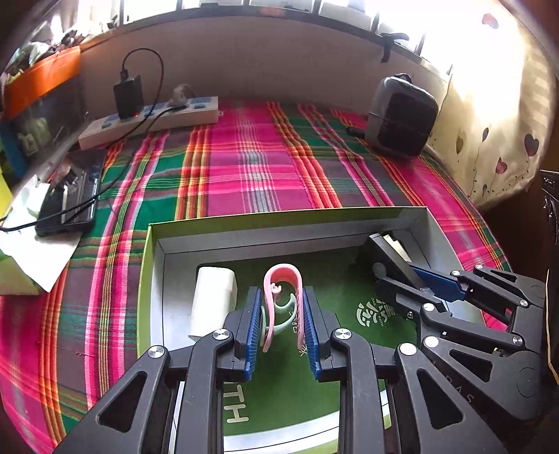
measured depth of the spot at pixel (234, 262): 15.3 centimeters
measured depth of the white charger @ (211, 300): 10.2 centimeters
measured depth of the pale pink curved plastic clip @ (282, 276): 12.4 centimeters
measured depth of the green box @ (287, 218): 14.8 centimeters
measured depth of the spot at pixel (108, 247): 14.2 centimeters
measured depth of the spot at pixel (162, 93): 33.3 centimeters
